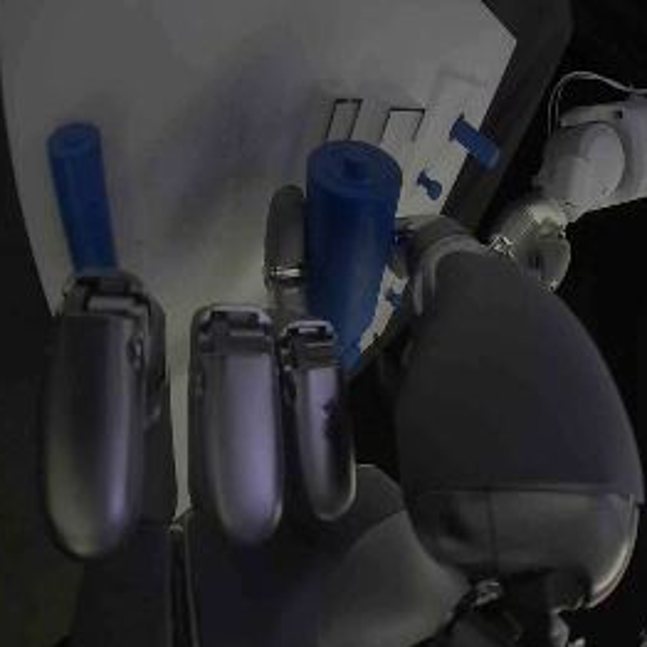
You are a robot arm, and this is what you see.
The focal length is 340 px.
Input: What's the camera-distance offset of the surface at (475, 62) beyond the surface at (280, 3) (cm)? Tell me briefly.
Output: With the surface at (280, 3) set to zero depth, the surface at (475, 62) sits at 12.6 centimetres.
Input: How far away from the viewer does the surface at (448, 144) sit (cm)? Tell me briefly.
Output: From the lens, the surface at (448, 144) is about 25.7 centimetres away.
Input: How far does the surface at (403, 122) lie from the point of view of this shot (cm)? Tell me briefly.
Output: The surface at (403, 122) lies at roughly 15.9 centimetres from the camera.
